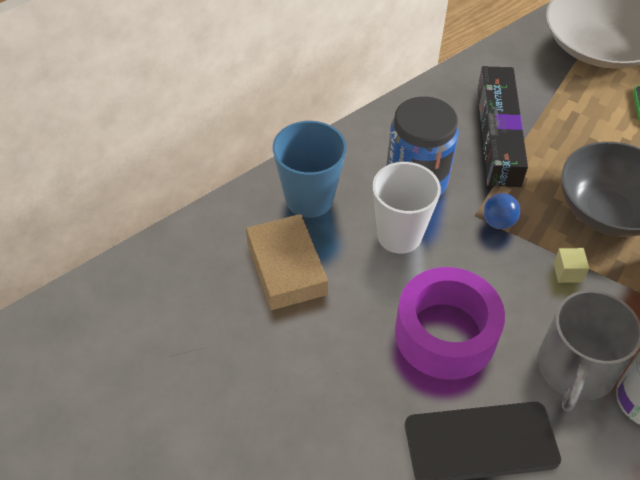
* **Euclidean distance the mug seen at (595, 338) to the box seen at (286, 262) (cm):** 34.7
* **the ball seen at (501, 211) ↔ the surface at (315, 198) distance (cm):** 21.7
* **camera-to-mug seen at (595, 338) distance (cm):** 87.1
* **the box seen at (286, 262) camera depth (cm):** 89.7
